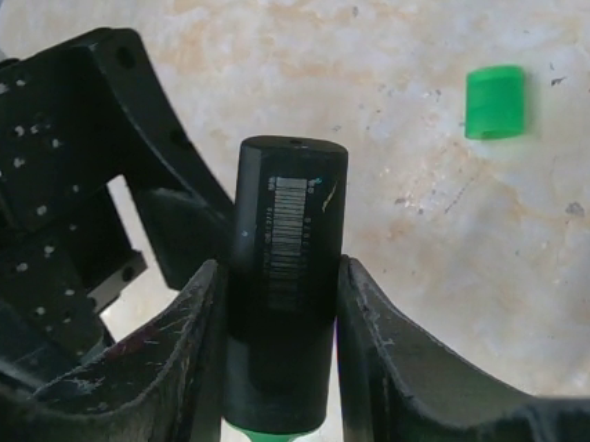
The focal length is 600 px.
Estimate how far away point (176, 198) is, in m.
0.199
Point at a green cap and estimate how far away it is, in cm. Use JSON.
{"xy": [495, 95], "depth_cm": 26.9}
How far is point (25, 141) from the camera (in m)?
0.186
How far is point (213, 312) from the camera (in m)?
0.103
